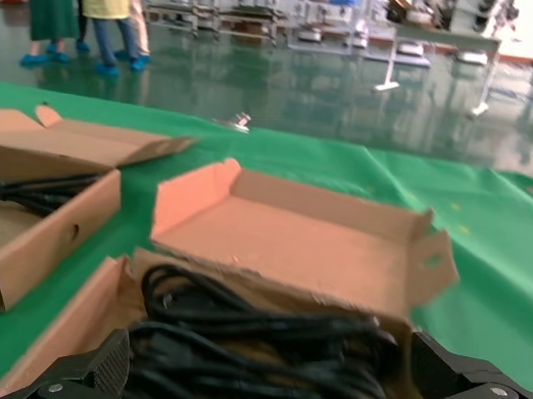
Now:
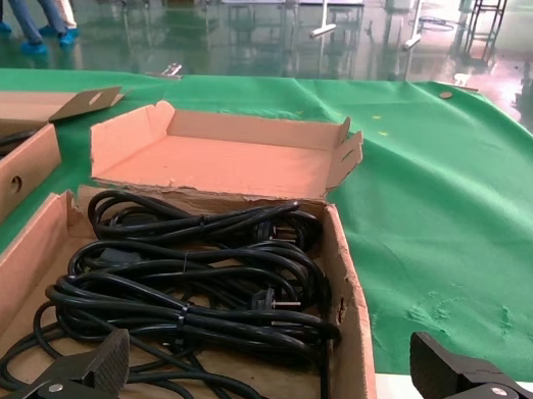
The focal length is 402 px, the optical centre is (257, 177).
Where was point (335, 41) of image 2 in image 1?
[395, 98]
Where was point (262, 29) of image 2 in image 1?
[323, 77]
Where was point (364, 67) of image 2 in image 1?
[421, 128]
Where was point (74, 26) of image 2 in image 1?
[146, 53]
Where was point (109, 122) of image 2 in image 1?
[176, 181]
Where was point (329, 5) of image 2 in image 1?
[394, 63]
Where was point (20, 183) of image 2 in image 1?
[77, 230]
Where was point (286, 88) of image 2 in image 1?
[357, 158]
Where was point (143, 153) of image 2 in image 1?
[204, 215]
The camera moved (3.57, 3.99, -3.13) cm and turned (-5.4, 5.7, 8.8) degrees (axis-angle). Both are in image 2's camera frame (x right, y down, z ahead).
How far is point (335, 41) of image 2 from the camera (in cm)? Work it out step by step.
Match in image 1: (395, 98)
Lens distortion: small
Corrected for the turn = (395, 98) rotated by (5.4, -5.7, -8.8) degrees = (338, 43)
Disparity in x = 338 − 335 = 3 px, too small to triangulate
Depth ≈ 337.8 cm
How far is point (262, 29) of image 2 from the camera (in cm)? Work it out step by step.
Match in image 1: (323, 77)
Lens distortion: small
Corrected for the turn = (323, 77) rotated by (5.4, -5.7, -8.8) degrees = (265, 31)
Disparity in x = 265 − 262 = 3 px, too small to triangulate
Depth ≈ 371.1 cm
